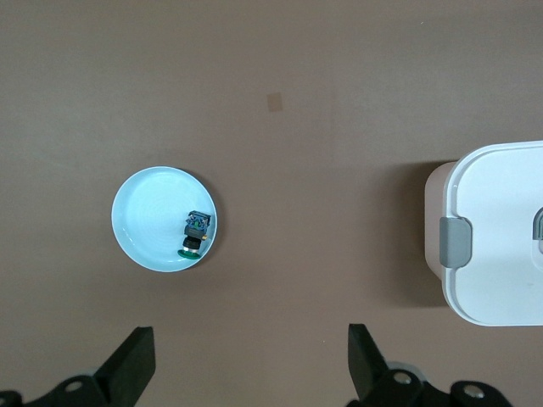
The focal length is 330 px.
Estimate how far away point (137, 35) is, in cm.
54.7
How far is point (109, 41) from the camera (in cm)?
55.1
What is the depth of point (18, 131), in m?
0.578
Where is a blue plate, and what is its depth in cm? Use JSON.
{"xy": [153, 203], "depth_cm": 58.1}
